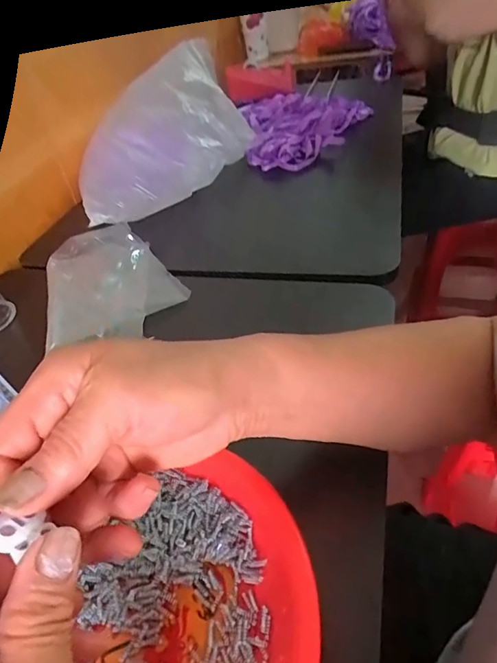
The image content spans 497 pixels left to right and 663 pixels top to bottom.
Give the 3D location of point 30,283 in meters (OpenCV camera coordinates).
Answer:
(-0.277, -0.061, 0.571)

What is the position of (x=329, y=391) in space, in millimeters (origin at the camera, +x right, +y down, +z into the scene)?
(45, 34, 254)

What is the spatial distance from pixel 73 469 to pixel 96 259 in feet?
1.342

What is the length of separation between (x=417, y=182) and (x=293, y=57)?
0.649m

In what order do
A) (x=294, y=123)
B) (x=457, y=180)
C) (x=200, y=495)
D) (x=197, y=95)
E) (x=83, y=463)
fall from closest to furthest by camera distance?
(x=83, y=463) < (x=200, y=495) < (x=197, y=95) < (x=294, y=123) < (x=457, y=180)

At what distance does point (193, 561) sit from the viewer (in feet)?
0.899

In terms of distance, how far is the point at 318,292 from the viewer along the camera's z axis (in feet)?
1.594

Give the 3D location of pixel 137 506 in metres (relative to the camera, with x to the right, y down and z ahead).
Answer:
(-0.052, 0.083, 0.213)

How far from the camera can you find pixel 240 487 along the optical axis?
0.294 m

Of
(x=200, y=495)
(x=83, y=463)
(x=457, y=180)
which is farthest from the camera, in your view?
(x=457, y=180)

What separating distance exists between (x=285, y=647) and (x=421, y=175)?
99.5 cm

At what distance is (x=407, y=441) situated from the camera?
30.4 cm

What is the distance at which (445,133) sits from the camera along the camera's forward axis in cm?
101.8

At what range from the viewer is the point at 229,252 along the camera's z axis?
744 mm

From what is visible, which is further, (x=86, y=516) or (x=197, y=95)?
(x=197, y=95)

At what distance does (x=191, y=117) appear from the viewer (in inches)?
25.11

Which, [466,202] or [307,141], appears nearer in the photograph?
[307,141]

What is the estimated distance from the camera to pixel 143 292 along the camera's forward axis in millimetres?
500

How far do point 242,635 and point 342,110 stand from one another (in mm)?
802

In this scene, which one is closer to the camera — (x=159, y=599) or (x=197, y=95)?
(x=159, y=599)

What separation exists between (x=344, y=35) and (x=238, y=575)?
1.276 m

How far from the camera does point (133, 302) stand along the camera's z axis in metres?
0.490

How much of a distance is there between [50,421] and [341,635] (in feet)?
0.712
